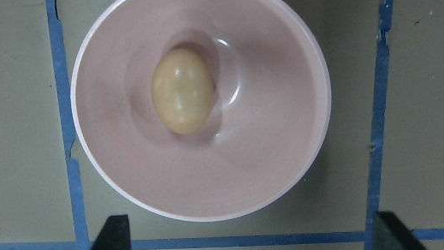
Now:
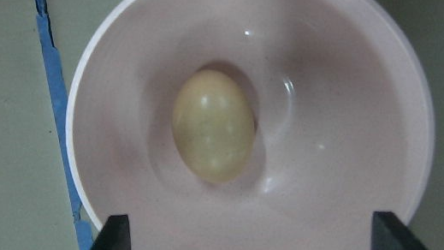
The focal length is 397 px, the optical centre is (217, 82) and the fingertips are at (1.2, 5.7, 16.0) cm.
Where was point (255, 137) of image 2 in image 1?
[214, 102]
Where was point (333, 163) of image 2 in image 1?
[267, 126]
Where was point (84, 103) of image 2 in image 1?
[84, 69]
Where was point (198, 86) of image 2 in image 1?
[174, 61]
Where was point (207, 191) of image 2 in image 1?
[174, 140]
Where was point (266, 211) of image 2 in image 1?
[216, 157]
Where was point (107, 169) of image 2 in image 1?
[98, 118]
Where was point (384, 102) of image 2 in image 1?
[304, 84]
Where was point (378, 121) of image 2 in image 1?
[300, 97]
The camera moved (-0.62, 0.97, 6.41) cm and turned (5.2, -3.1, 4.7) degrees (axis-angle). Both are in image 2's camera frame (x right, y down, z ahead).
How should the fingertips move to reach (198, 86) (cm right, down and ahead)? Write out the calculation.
Same point in image 1: (174, 61)
Lens distortion: small
Corrected for the turn = (174, 61) rotated by (-5.2, 3.1, -4.7) degrees = (196, 100)
Disparity in y = 100 − 86 = 14 px
Pixels from centre = 100 − 82 = 18 px
Depth = (focal length × move down − pixels from centre × move ahead) / disparity = (397 × 0.97 − 18 × 6.41) / 14 = (385.09 − 115.38) / 14 = 269.71 / 14 = 19.3 cm
Right of the camera = (x − centre x) × depth / focal length = (198 − 217) × 19.3 / 397 = -0.9 cm
Down from the camera = (y − centre y) × depth / focal length = (86 − 82) × 19.3 / 397 = 0.2 cm
Offset = (right, down, depth) − fingertips = (-0.9, 0.2, 19.3) − (1.2, 5.7, 16.0) = (-2.1, -5.5, 3.3) cm
Between the fingers? no
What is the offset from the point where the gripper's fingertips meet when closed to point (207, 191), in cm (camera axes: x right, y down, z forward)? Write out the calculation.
Same point in image 1: (174, 140)
Lens distortion: small
Corrected for the turn = (174, 140) rotated by (-5.2, 3.1, -4.7) degrees = (201, 180)
Disparity in y = 180 − 191 = -11 px
Pixels from centre = 180 − 82 = 98 px
Depth = (focal length × move down − pixels from centre × move ahead) / disparity = (397 × 0.97 − 98 × 6.41) / (-11) = (385.09 − 628.18) / (-11) = -243.09 / (-11) = 22.1 cm
Right of the camera = (x − centre x) × depth / focal length = (207 − 217) × 22.1 / 397 = -0.6 cm
Down from the camera = (y − centre y) × depth / focal length = (191 − 82) × 22.1 / 397 = 6.1 cm
Offset = (right, down, depth) − fingertips = (-0.6, 6.1, 22.1) − (1.2, 5.7, 16.0) = (-1.8, 0.4, 6.1) cm
Between the fingers? no
